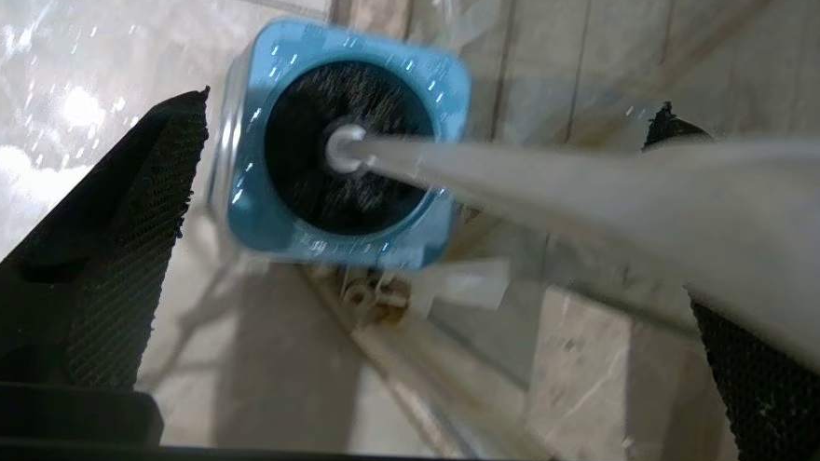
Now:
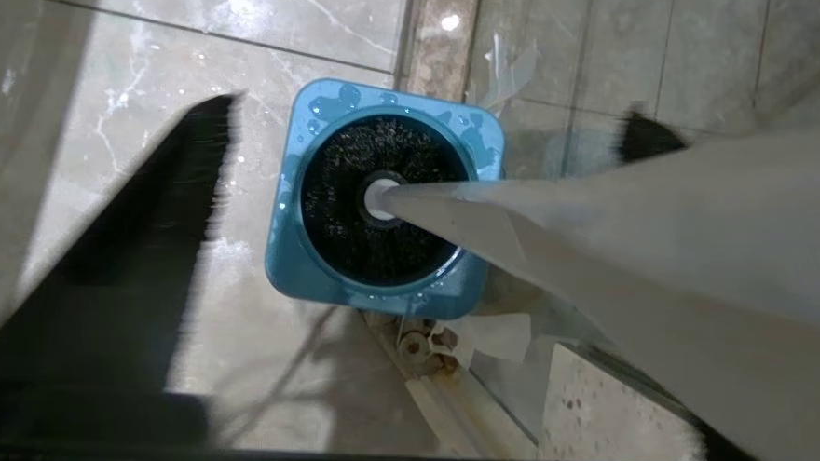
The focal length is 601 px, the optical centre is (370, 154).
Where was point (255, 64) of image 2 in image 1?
[179, 3]
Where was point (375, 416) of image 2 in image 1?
[314, 368]
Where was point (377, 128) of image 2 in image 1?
[341, 74]
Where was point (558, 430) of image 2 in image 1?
[554, 371]
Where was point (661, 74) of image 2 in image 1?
[585, 24]
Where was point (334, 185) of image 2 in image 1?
[295, 133]
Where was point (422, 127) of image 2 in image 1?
[386, 74]
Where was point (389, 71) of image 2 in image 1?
[325, 13]
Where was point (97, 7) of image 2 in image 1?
out of view
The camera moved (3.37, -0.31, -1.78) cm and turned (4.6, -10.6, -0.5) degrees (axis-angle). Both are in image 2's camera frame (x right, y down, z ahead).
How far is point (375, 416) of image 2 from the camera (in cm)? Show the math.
In image 1: (314, 368)
Lens distortion: small
Corrected for the turn = (314, 368) rotated by (-4.6, 10.6, 0.5) degrees = (423, 424)
Shift in x = 423 - 375 = 48 px
Pixels from centre = 423 - 370 = 53 px
Depth = (focal length × move right - pixels from centre × move ahead) / shift = (601 × 3.37 - 53 × (-1.78)) / 48 = (2025.37 - (-94.34)) / 48 = 2119.71 / 48 = 44.2 cm
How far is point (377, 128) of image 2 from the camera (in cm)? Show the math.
In image 1: (341, 74)
Lens distortion: small
Corrected for the turn = (341, 74) rotated by (-4.6, 10.6, 0.5) degrees = (453, 123)
Shift in x = 453 - 377 = 76 px
Pixels from centre = 453 - 370 = 83 px
Depth = (focal length × move right - pixels from centre × move ahead) / shift = (601 × 3.37 - 83 × (-1.78)) / 76 = (2025.37 - (-147.74)) / 76 = 2173.11 / 76 = 28.6 cm
